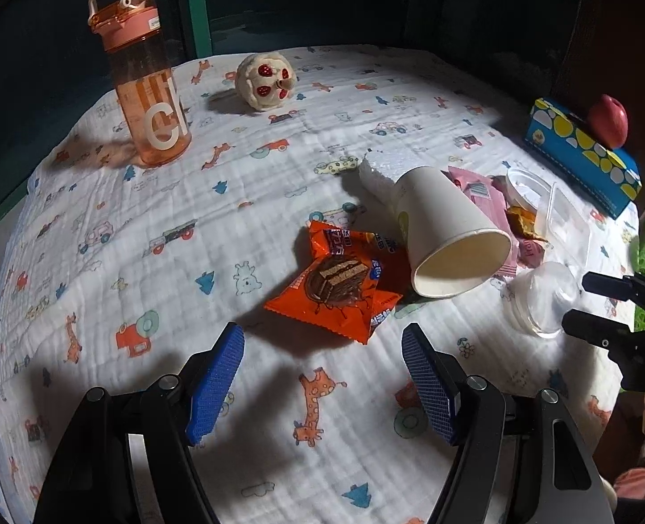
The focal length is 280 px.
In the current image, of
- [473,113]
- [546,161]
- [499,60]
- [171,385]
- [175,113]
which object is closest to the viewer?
[171,385]

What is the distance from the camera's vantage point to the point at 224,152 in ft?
0.938

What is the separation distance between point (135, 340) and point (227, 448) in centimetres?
10.4

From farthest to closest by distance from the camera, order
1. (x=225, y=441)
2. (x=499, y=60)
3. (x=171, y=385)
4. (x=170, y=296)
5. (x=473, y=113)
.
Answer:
(x=499, y=60), (x=473, y=113), (x=170, y=296), (x=225, y=441), (x=171, y=385)

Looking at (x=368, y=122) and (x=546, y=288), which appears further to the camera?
(x=368, y=122)

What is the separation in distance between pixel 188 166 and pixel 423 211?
256mm

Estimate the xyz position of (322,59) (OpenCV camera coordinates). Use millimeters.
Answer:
(-1, -440, 481)

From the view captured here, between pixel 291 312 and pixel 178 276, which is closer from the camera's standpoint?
pixel 291 312

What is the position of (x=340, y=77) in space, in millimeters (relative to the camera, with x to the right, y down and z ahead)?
(32, -340, 427)

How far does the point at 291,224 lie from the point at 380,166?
9.4cm

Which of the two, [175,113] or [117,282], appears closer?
[117,282]

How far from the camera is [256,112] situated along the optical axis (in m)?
0.342

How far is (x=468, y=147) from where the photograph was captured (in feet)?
1.004

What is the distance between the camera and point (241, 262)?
205 mm

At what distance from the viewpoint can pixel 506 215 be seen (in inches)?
8.45

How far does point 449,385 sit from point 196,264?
0.637 feet

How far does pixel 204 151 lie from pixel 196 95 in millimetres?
211

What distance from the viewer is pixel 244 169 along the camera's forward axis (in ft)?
0.873

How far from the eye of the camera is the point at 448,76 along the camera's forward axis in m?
0.491

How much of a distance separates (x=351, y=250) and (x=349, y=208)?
57 mm

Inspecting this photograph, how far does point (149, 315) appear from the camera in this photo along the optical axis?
0.582 feet

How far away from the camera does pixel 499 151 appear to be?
12.20 inches

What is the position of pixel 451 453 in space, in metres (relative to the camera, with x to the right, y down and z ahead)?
(0.081, 0.121, 0.128)
